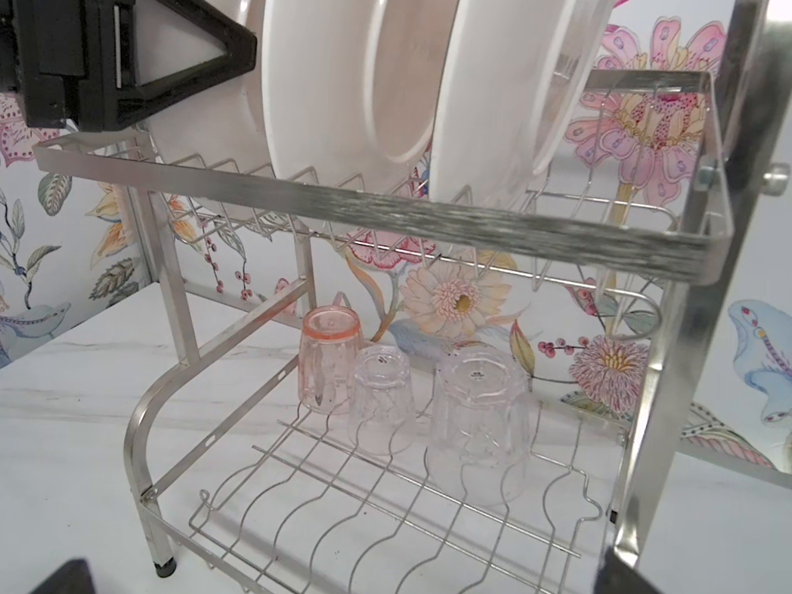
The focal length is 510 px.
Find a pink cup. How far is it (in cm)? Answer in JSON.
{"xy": [329, 362], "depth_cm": 47.3}
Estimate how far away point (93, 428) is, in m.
0.576
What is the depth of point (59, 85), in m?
0.193
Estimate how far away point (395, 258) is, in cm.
65.3
